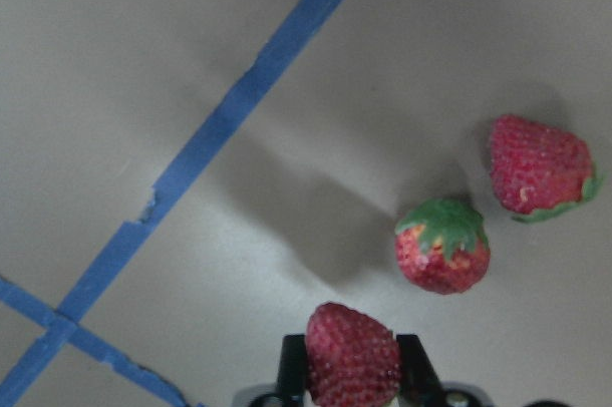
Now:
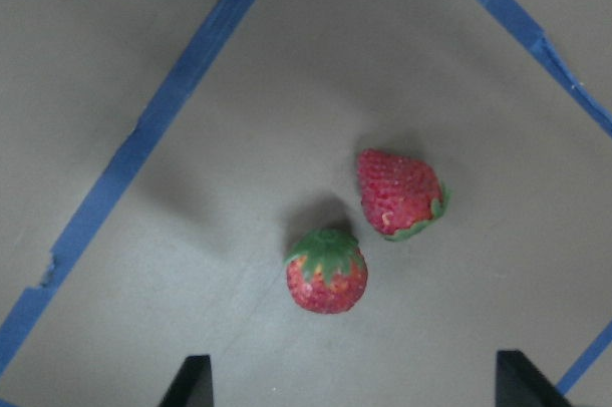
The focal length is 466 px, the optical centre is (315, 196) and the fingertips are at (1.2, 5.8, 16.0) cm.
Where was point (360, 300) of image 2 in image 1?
[478, 283]
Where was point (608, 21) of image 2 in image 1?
out of view
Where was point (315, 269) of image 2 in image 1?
[435, 240]
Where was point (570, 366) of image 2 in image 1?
out of view
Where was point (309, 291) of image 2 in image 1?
[425, 264]
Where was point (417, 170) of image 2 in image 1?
[569, 143]
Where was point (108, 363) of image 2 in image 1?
[196, 310]
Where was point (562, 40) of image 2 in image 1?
out of view
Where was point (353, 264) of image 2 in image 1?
[479, 241]
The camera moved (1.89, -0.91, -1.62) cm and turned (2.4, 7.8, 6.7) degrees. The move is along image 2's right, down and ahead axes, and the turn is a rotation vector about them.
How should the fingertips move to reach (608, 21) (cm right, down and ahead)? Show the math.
Same point in image 1: out of view, so can't triangulate
Depth by eye ≈ 18.8 cm
Right of the camera = (x − centre x) × depth / focal length = (608 − 315) × 18.8 / 466 = 11.8 cm
Down from the camera = (y − centre y) × depth / focal length = (21 − 196) × 18.8 / 466 = -7.1 cm
Offset = (right, down, depth) − fingertips = (11.8, -7.1, 18.8) − (1.2, 5.8, 16.0) = (10.6, -12.9, 2.8) cm
Between the fingers? no
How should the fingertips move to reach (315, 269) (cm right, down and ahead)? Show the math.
Same point in image 1: (435, 240)
Lens distortion: small
With the camera's turn undone = (435, 240) rotated by (-2.4, -7.8, -6.7) degrees = (375, 248)
Disparity in x = 375 − 315 = 60 px
Pixels from centre = 375 − 315 = 60 px
Depth = (focal length × move right − pixels from centre × move ahead) / disparity = (466 × 1.89 − 60 × (-1.62)) / 60 = (880.74 − (-97.2)) / 60 = 977.94 / 60 = 16.3 cm
Right of the camera = (x − centre x) × depth / focal length = (315 − 315) × 16.3 / 466 = 0.0 cm
Down from the camera = (y − centre y) × depth / focal length = (269 − 196) × 16.3 / 466 = 2.6 cm
Offset = (right, down, depth) − fingertips = (0.0, 2.6, 16.3) − (1.2, 5.8, 16.0) = (-1.2, -3.2, 0.3) cm
Between the fingers? no
